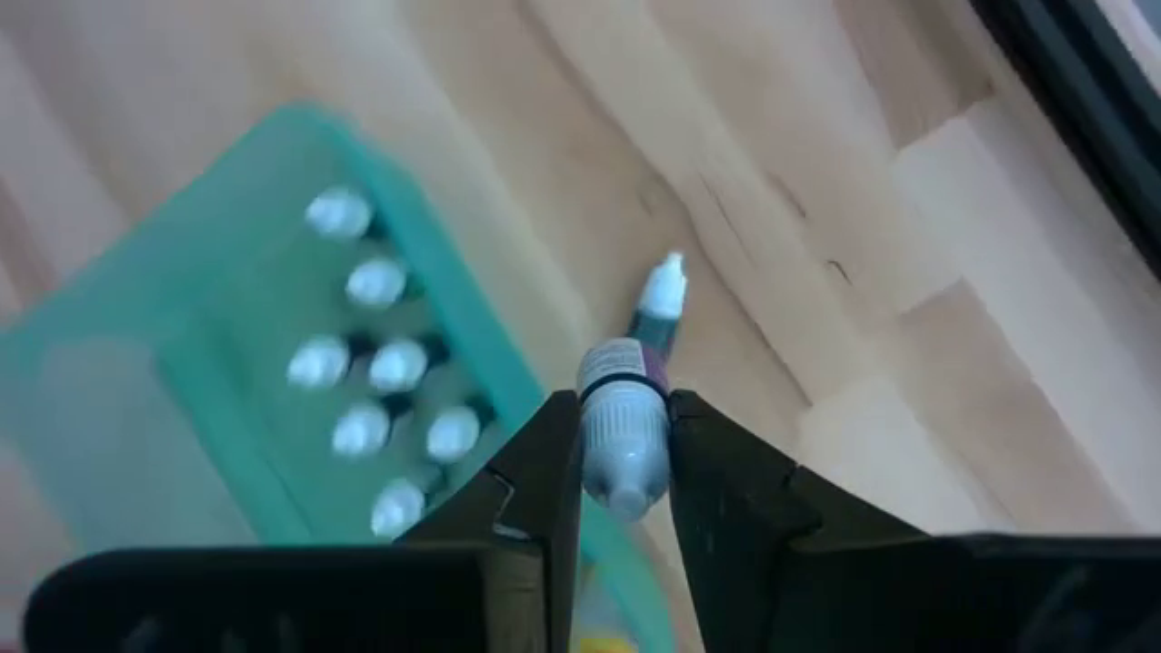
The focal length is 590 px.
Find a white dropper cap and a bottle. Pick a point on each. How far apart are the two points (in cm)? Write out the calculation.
White dropper cap: pixel (336, 209), depth ~ 22.3 cm
Bottle: pixel (409, 356), depth ~ 23.1 cm
Difference in the image plane ~ 6.2 cm
Depth difference = 23.1 - 22.3 = 0.8 cm
Straight-line distance = sqrt(difference in the image plane**2 + depth difference**2) = sqrt(6.2**2 + 0.8**2) = 6.3 cm
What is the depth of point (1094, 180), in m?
0.213
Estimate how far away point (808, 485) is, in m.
0.071
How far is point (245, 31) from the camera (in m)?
0.269
